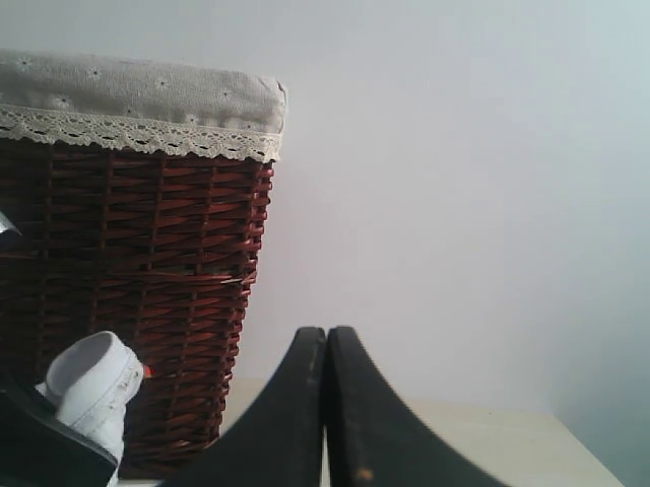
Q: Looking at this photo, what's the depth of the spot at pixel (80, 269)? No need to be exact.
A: Along the camera's viewing axis, the spot at pixel (80, 269) is 41 centimeters out.
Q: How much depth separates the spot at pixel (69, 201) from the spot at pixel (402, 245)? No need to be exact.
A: The camera's distance to the spot at pixel (402, 245) is greater than its distance to the spot at pixel (69, 201) by 28 centimeters.
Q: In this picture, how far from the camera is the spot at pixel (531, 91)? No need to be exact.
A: The depth at the spot at pixel (531, 91) is 63 centimeters.
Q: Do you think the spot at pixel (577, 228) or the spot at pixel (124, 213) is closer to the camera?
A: Of the spot at pixel (124, 213) and the spot at pixel (577, 228), the one nearer the lens is the spot at pixel (124, 213).
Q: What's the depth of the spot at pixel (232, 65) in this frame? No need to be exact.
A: The spot at pixel (232, 65) sits 61 centimeters from the camera.
